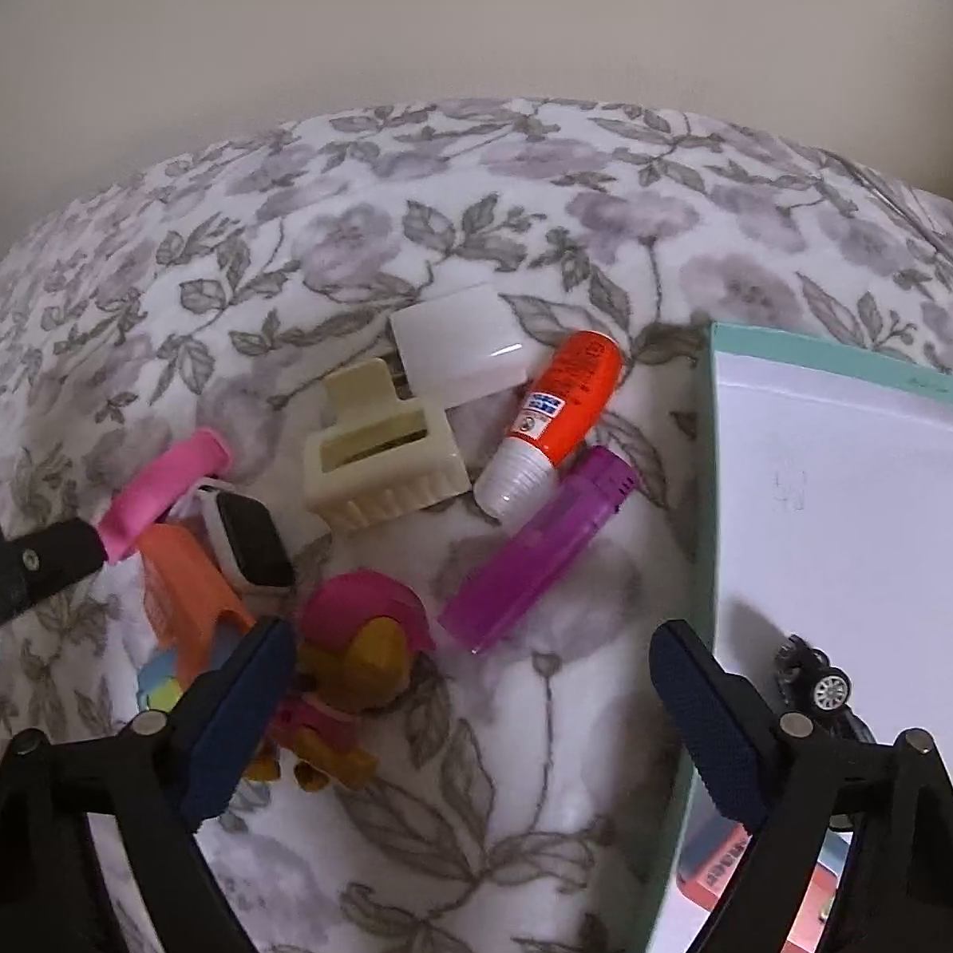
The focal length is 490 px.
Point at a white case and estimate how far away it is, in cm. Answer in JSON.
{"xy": [460, 353], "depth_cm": 16.7}
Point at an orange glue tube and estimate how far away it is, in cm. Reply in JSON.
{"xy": [555, 417], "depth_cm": 15.9}
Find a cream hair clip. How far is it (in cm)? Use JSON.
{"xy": [380, 457], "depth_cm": 15.0}
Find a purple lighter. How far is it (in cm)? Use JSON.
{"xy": [539, 553], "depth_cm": 15.2}
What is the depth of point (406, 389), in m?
0.17
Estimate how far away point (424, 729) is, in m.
0.14
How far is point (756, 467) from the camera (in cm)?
15.8
